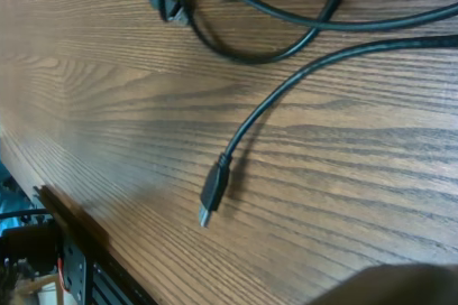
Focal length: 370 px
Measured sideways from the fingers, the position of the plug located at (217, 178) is 1.3 cm to the right.
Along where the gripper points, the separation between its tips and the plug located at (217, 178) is 13.7 cm.
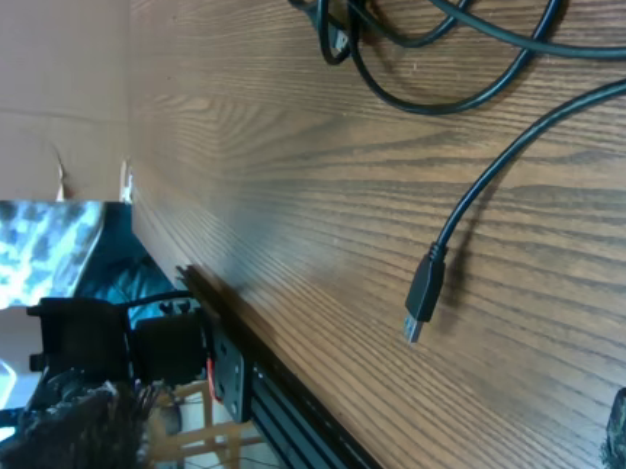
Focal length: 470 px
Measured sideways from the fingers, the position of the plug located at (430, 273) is 2.2 cm to the right.
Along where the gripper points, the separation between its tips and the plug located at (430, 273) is 12.0 cm.
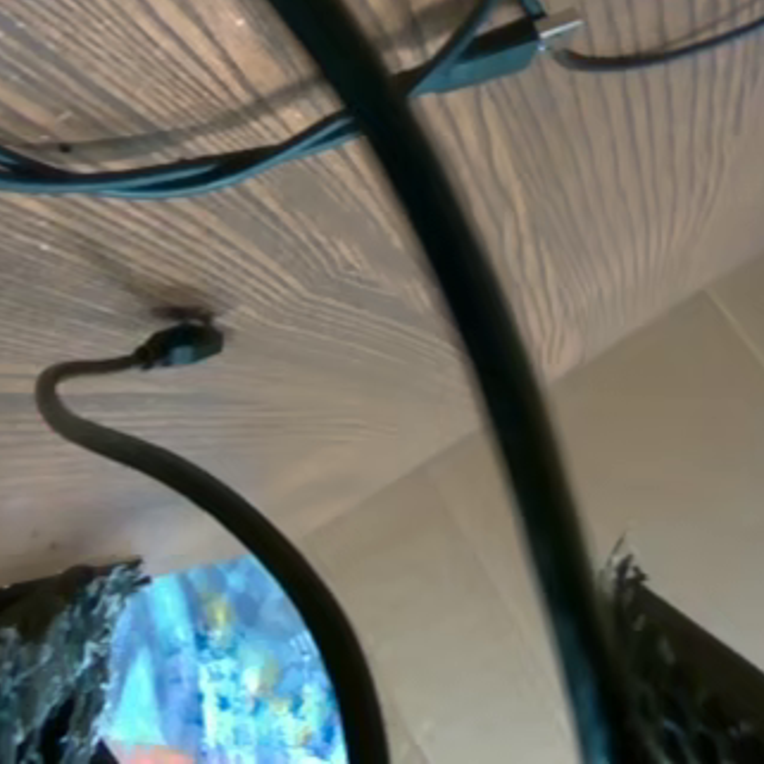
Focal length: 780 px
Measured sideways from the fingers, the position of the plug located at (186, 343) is 6.3 cm to the left.
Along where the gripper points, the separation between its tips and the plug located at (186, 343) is 17.8 cm.
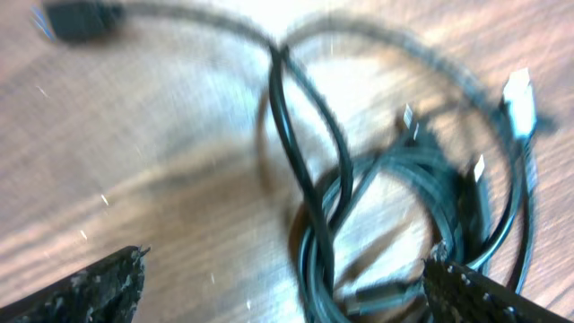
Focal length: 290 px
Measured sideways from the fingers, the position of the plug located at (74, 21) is 9.6 cm to the left.
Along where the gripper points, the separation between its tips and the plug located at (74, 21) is 7.4 cm.
